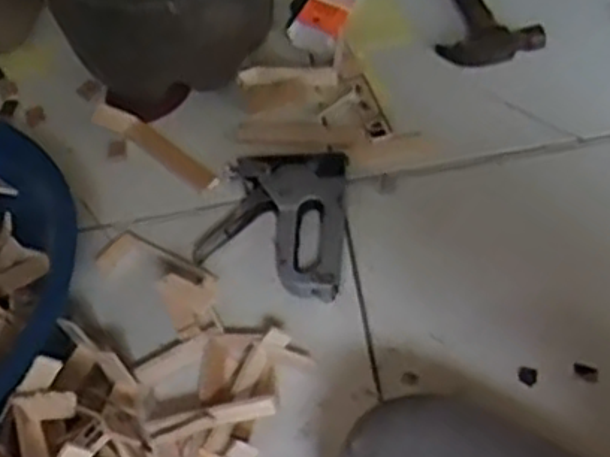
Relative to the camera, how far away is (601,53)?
947 millimetres

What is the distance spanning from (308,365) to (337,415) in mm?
47

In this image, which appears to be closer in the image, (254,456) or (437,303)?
(254,456)

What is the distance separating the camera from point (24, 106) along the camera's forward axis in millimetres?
983

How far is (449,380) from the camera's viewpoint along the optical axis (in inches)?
28.56

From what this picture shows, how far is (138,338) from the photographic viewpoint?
78.6 centimetres

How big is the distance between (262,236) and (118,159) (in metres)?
0.195

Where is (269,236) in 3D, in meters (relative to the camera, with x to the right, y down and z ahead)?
(-0.033, 0.007, 0.821)

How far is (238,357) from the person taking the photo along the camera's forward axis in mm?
753

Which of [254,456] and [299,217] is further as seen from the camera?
[299,217]

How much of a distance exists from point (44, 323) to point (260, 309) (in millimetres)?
188

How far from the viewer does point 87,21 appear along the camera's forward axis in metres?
0.883

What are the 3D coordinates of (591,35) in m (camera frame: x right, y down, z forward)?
(0.297, -0.202, 0.943)

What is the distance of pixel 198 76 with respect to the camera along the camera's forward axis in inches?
36.05

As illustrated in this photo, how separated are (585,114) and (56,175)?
515 millimetres

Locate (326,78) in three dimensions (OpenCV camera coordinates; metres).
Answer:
(0.021, -0.155, 0.925)

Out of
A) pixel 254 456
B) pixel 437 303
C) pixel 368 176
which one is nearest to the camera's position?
pixel 254 456

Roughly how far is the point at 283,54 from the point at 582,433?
495 millimetres

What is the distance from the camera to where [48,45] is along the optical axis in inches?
41.29

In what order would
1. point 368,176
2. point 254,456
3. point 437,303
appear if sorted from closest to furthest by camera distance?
point 254,456 → point 437,303 → point 368,176

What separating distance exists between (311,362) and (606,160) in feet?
1.086

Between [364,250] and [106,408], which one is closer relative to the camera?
[106,408]

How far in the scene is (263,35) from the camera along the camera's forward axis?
0.949 m
